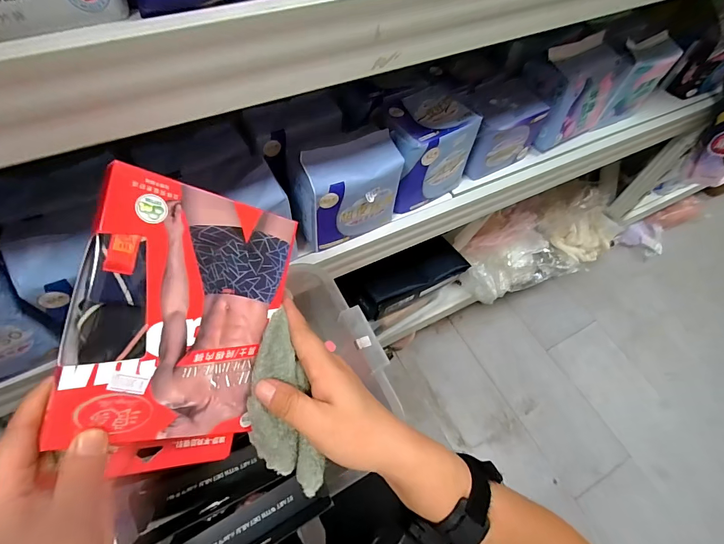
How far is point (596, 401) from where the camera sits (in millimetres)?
1030

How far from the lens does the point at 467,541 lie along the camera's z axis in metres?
0.278

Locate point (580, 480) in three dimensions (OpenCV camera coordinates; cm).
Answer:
(52.7, 50.2, 90.3)

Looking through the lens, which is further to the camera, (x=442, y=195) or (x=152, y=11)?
(x=442, y=195)

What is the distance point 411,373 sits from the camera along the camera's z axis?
103.6 centimetres

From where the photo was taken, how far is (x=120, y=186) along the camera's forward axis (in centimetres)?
22.6

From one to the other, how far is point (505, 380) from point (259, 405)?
0.923 m

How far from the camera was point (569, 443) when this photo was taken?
0.947m

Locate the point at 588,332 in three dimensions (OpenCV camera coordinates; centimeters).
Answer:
(64.7, 17.3, 106.9)

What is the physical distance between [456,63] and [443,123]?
0.602 feet

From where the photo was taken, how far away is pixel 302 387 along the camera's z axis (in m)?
0.284

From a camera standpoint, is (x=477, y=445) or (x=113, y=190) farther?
(x=477, y=445)

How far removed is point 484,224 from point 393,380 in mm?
479

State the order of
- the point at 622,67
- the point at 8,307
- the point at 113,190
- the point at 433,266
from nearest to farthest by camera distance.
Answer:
the point at 113,190 < the point at 8,307 < the point at 622,67 < the point at 433,266

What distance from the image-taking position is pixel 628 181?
99.8cm

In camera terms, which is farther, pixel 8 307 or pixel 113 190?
pixel 8 307

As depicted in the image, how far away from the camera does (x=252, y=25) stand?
9.63 inches

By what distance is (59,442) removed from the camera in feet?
0.716

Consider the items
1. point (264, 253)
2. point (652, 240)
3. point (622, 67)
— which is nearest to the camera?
point (264, 253)

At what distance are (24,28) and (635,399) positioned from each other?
4.197ft

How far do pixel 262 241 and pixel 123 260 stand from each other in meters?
0.093

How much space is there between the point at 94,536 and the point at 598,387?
115.6cm

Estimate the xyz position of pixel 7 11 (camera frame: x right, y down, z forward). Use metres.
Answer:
(-0.185, -0.136, 0.196)
